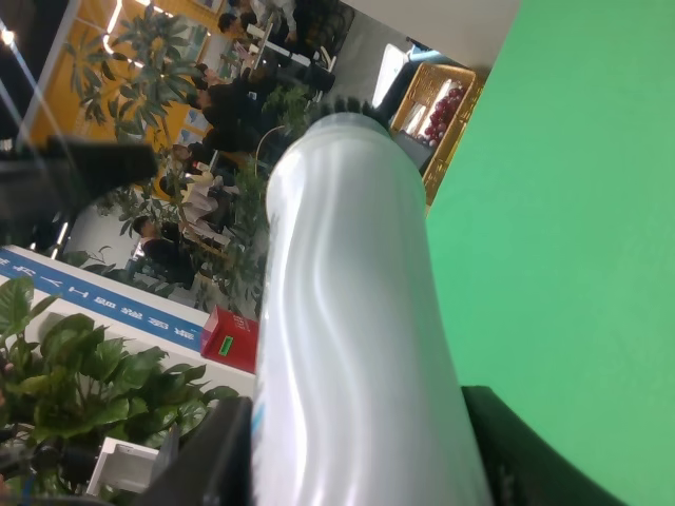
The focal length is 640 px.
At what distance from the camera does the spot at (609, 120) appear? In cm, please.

51.3 centimetres or so.

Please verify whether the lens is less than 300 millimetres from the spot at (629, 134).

no

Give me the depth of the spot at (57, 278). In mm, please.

Close to 2325 millimetres.

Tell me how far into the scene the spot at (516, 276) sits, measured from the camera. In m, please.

0.541 metres from the camera.

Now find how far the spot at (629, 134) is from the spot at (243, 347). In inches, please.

Looks like 79.8 inches.

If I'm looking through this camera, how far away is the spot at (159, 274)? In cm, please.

About 461.0 centimetres from the camera.

